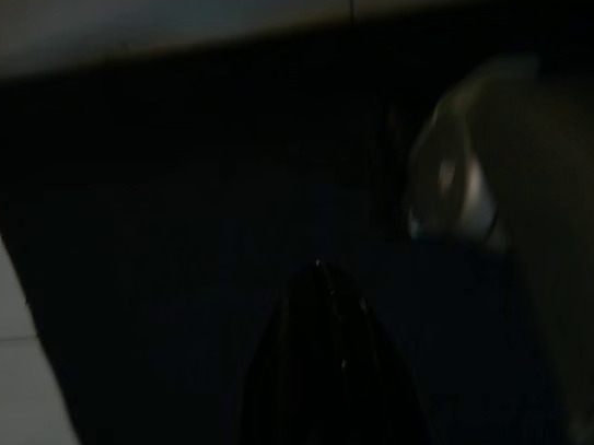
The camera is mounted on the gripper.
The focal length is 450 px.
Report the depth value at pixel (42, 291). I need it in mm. 650 millimetres
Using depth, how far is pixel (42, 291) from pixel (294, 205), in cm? 39.9 centimetres
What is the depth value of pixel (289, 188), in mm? 578 millimetres
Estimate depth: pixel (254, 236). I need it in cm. 59.9 centimetres
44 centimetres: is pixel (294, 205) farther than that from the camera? yes
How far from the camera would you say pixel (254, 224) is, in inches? 23.4 inches
